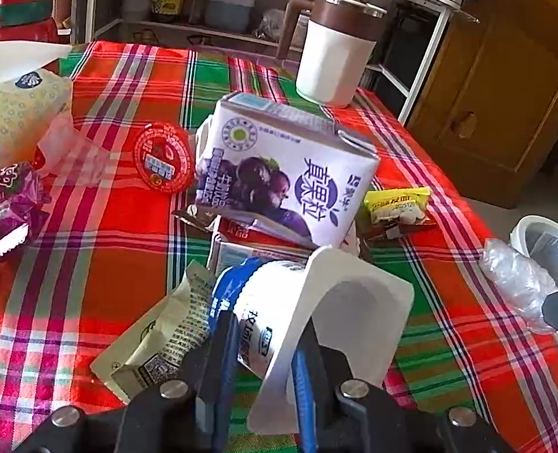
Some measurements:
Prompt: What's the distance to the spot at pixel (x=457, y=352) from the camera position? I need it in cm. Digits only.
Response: 18.8

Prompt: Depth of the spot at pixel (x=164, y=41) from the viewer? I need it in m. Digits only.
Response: 1.128

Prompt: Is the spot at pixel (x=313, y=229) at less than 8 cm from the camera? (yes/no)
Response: no

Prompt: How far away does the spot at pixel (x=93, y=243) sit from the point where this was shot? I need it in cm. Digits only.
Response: 17.9

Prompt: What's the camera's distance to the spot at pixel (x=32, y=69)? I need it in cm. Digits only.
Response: 19.7

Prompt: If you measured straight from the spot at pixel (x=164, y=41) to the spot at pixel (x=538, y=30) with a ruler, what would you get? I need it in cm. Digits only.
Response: 143.2

